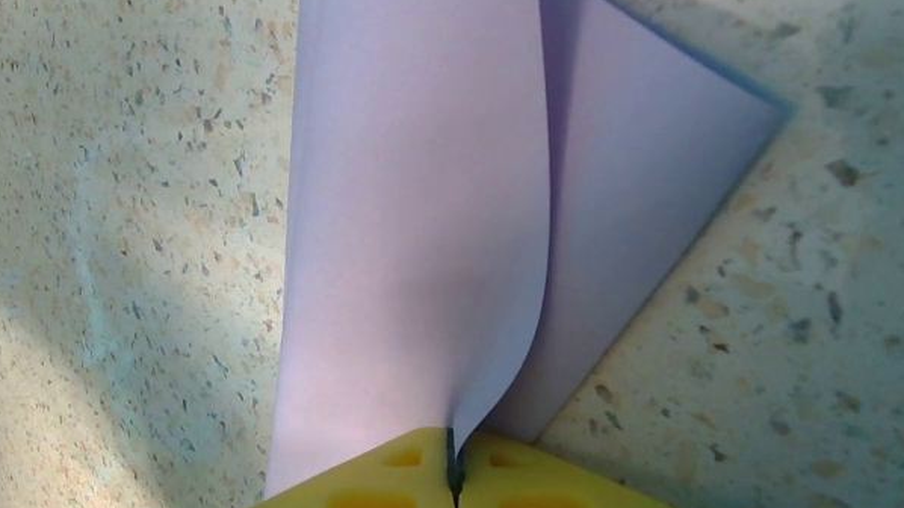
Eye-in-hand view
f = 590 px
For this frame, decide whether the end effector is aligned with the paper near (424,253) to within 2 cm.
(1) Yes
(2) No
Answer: 2
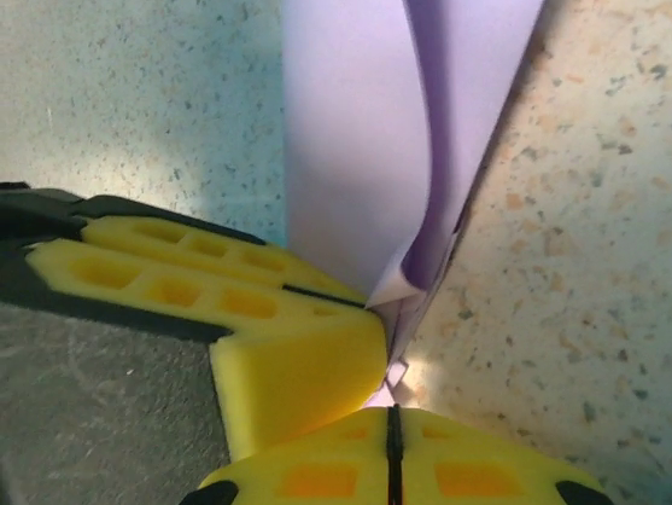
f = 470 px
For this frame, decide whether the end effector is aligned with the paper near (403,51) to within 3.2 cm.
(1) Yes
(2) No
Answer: 2
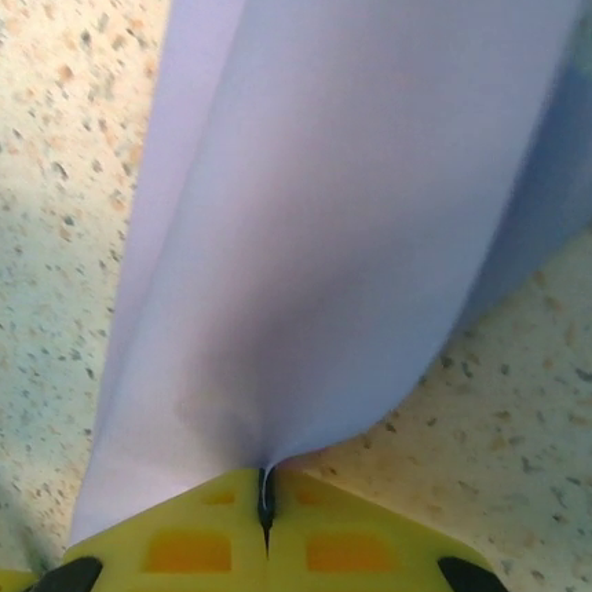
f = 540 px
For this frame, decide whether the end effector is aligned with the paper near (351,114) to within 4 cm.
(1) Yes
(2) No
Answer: 2
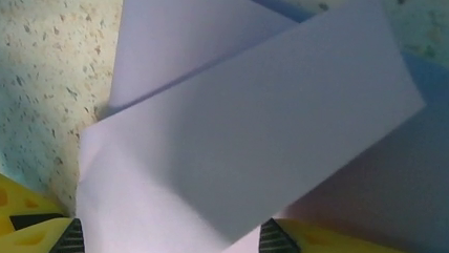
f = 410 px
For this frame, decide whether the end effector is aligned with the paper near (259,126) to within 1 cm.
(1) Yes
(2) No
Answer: 2
